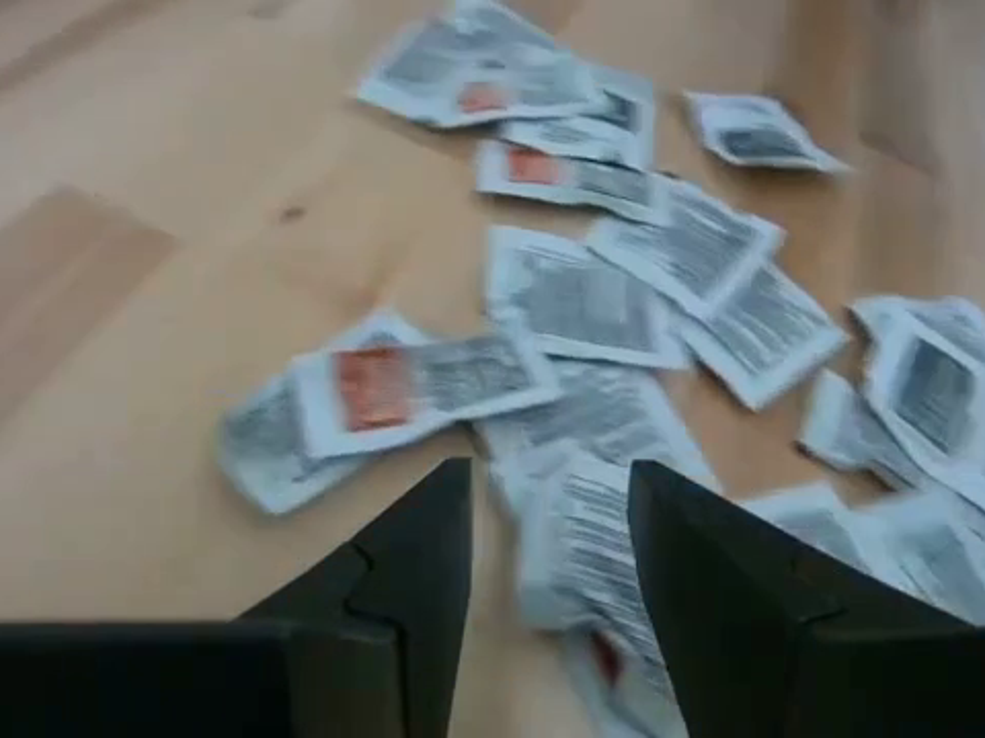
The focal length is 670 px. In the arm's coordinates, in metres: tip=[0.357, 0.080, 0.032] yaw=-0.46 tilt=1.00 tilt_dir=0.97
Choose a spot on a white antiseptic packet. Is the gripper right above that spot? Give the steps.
White antiseptic packet: pixel (380, 396)
Spot straight below the gripper: (495, 567)
Error right in the picture ≈ -0.028 m
Error up in the picture ≈ 0.037 m
Picture right, in the arm's axes = (cos(yaw), sin(yaw)) = (cos(-0.46), sin(-0.46)) = (0.896, -0.444)
Picture up, in the arm's axes = (-sin(yaw), cos(yaw)) = (0.444, 0.896)
Move = error right * picture right + error up * picture up = -0.028 * (0.896, -0.444) + 0.037 * (0.444, 0.896) = (-0.009, 0.046) m
Target = tip + move = (0.357, 0.080) + (-0.009, 0.046) = (0.348, 0.126) m
Length of the move = sqrt((-0.009)^2 + 0.046^2) = 0.047 m
Lined up (within 0.02 m)? 0.047 >= 0.02, so no
